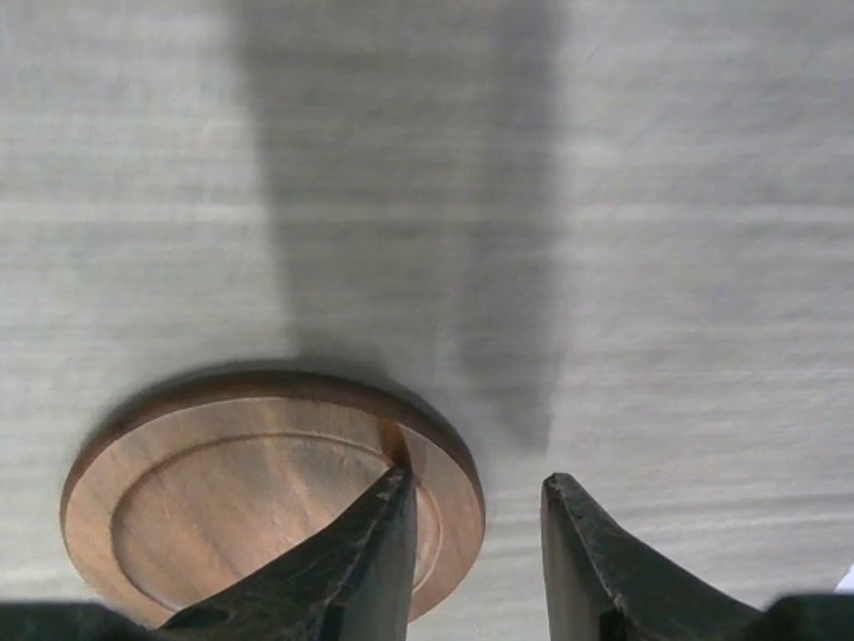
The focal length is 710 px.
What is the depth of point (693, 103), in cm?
11.2
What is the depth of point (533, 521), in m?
0.175
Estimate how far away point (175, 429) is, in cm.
13.2
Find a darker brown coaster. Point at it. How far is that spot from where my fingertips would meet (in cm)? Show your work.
Where the fingertips would meet: pixel (475, 484), depth ≈ 14.9 cm
Darker brown coaster: pixel (242, 459), depth ≈ 13.8 cm
Ahead = object depth - fingertip depth = 13.8 - 14.9 = -1.1 cm
Right of the fingertips ≈ -4.6 cm
Down from the fingertips ≈ -0.6 cm
Distance = sqrt(ahead^2 + right^2 + down^2) = sqrt((-1.1)^2 + (-4.6)^2 + (-0.6)^2) = 4.8 cm
